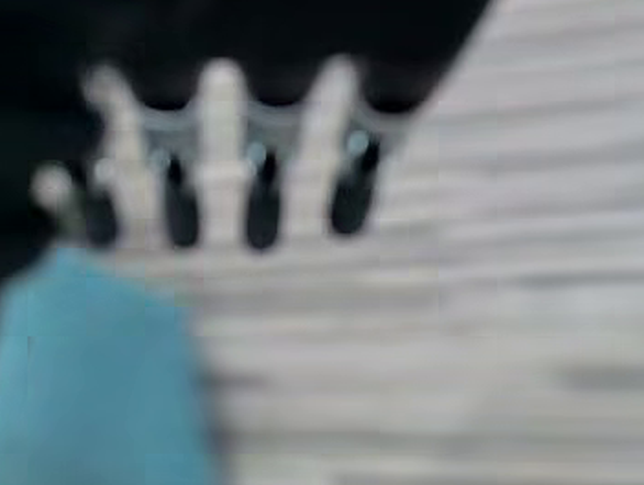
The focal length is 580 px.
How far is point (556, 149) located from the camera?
73.0 centimetres

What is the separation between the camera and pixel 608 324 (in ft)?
1.981

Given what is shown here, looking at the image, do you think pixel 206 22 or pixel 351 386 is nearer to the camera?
pixel 206 22

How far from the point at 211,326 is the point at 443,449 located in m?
0.274

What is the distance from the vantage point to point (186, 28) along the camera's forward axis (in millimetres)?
87

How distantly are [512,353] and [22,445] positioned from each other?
1.500 ft

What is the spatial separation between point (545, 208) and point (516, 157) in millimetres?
77

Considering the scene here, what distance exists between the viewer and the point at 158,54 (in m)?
0.093

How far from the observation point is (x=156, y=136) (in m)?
0.123

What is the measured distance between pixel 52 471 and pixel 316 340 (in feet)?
0.986

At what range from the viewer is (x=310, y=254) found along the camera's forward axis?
67.9 cm

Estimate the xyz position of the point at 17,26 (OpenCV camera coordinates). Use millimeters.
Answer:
(-42, -30, 80)

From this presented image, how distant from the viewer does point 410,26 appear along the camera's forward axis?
0.299 ft

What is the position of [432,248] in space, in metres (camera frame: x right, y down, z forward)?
(0.118, 0.010, 0.668)

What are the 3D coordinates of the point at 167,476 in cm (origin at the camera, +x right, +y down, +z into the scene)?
(-13.6, 20.8, 48.2)

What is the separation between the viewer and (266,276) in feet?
2.190

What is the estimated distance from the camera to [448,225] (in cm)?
68.4

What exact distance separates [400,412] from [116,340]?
0.284m

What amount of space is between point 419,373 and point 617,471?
0.184 meters

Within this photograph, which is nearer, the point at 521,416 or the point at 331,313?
the point at 521,416

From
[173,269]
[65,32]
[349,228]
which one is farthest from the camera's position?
[173,269]

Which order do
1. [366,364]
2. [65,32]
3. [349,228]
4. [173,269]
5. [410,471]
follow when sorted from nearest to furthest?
1. [65,32]
2. [349,228]
3. [410,471]
4. [366,364]
5. [173,269]

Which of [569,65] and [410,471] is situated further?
[569,65]
